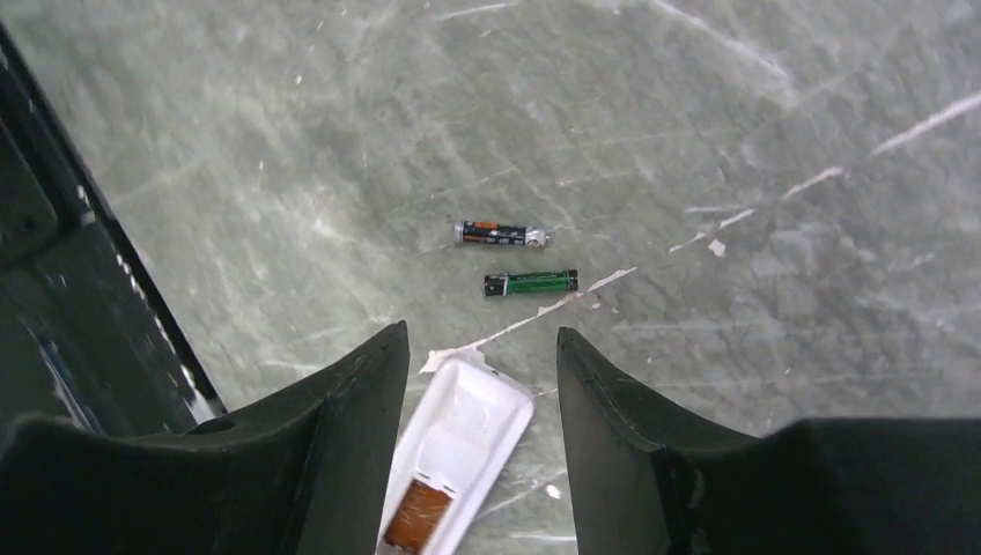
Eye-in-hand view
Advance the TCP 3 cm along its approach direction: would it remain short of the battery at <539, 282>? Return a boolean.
True
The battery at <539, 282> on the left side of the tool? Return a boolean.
False
